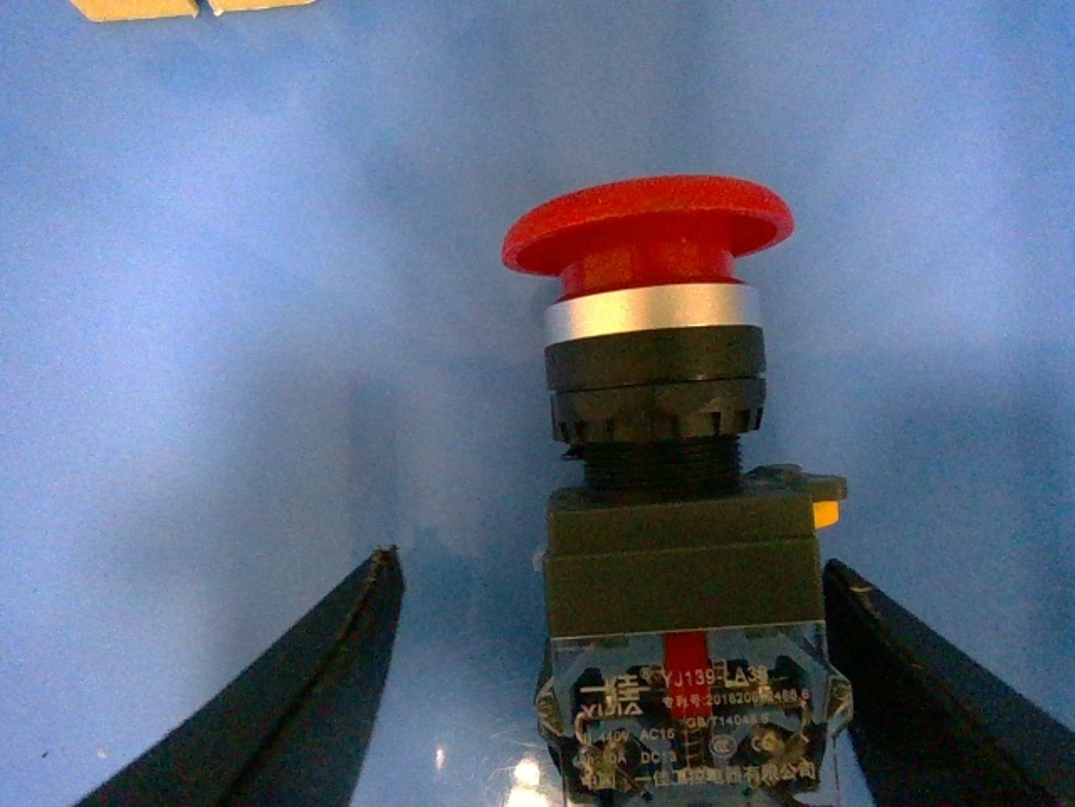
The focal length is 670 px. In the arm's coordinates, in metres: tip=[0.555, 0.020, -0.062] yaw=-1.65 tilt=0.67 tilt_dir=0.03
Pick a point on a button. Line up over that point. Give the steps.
Button: at (654, 253)
Where the gripper would land: (595, 554)
Gap right in the picture ≈ 0.006 m
Gap up in the picture ≈ 0.037 m
Picture right, in the arm's axes = (cos(yaw), sin(yaw)) = (cos(-1.65), sin(-1.65)) = (-0.079, -0.997)
Picture up, in the arm's axes = (-sin(yaw), cos(yaw)) = (0.997, -0.079)
Move = gap right × picture right + gap up × picture up = 0.006 × (-0.079, -0.997) + 0.037 × (0.997, -0.079) = (0.036, -0.009) m
New position = tip + move = (0.555, 0.020) + (0.036, -0.009) = (0.591, 0.011) m
Distance to move = √(0.036² + (-0.009)²) = 0.037 m
Lined up to begin with (within 0.02 m)? 0.037 ≥ 0.02, so no
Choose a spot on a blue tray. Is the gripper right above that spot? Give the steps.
Blue tray: at (237, 372)
Where the gripper would land: (595, 554)
Gap right in the picture ≈ -0.063 m
Gap up in the picture ≈ 0.029 m
Picture right, in the arm's axes = (cos(yaw), sin(yaw)) = (cos(-1.65), sin(-1.65)) = (-0.079, -0.997)
Picture up, in the arm's axes = (-sin(yaw), cos(yaw)) = (0.997, -0.079)
Move = gap right × picture right + gap up × picture up = -0.063 × (-0.079, -0.997) + 0.029 × (0.997, -0.079) = (0.034, 0.061) m
New position = tip + move = (0.555, 0.020) + (0.034, 0.061) = (0.589, 0.081) m
Distance to move = √(0.034² + 0.061²) = 0.070 m
Lined up (within 0.02 m)? 0.070 ≥ 0.02, so no
